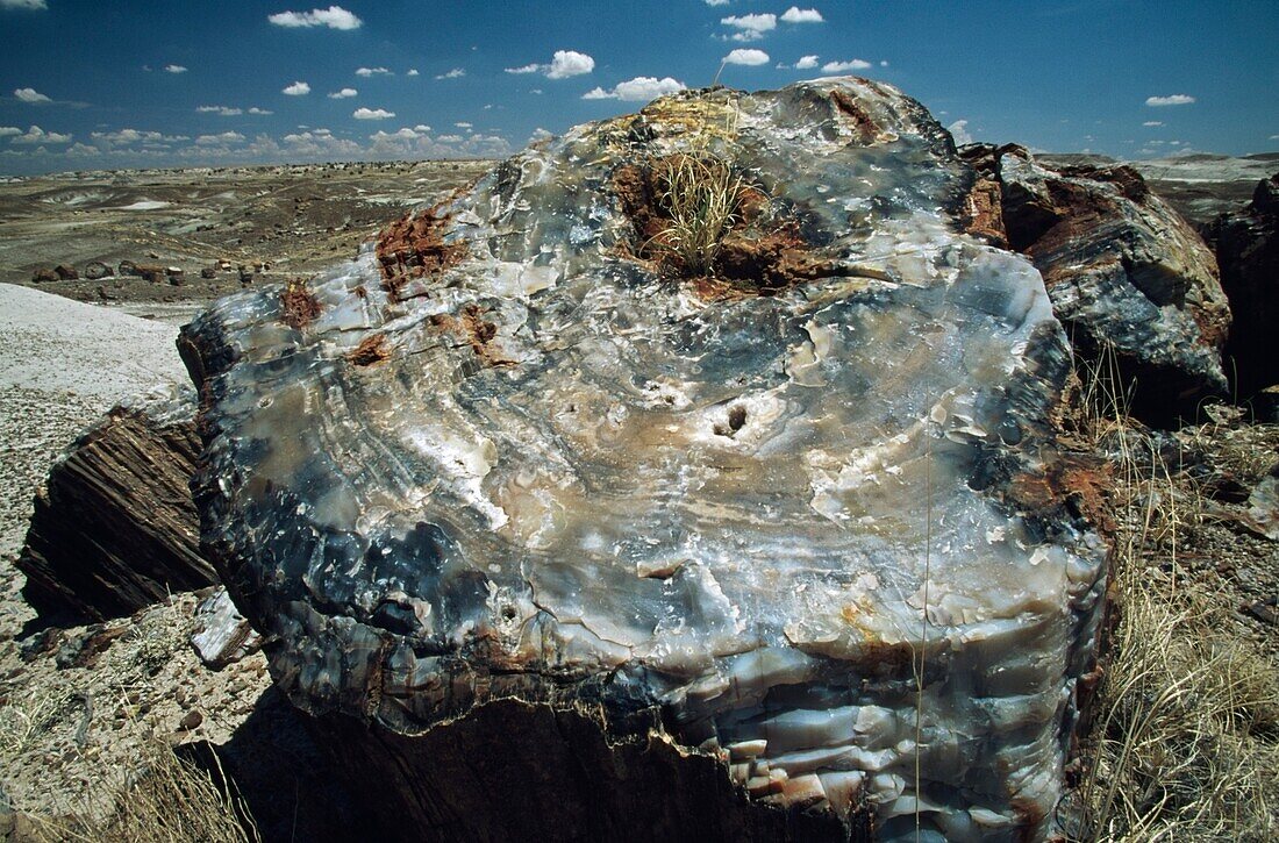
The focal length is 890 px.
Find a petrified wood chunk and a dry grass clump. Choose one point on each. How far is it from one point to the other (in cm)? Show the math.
Petrified wood chunk: pixel (1116, 272), depth ≈ 171.9 cm
Dry grass clump: pixel (695, 209), depth ≈ 147.7 cm
Offset in the image plane ≈ 82.9 cm
Depth offset = 171.9 − 147.7 = 24.2 cm
Straight-line distance = √(offset in the image plane² + depth offset²) = √(82.9² + 24.2²) = 86.4 cm
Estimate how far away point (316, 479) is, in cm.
107.2
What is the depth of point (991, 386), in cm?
109.9
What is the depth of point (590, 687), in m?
0.895
